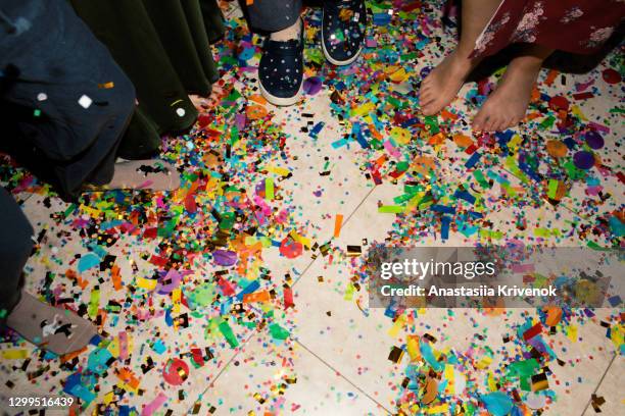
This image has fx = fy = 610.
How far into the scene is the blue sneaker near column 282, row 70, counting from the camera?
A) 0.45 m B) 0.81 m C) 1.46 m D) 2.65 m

C

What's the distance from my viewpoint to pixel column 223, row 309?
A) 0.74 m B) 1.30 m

B

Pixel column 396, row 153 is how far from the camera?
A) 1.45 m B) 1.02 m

A

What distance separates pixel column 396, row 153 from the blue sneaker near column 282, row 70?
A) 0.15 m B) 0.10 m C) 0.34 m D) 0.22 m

C

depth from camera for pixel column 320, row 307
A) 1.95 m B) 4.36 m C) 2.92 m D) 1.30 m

D

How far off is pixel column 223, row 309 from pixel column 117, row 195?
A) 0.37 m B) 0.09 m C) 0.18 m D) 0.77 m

A

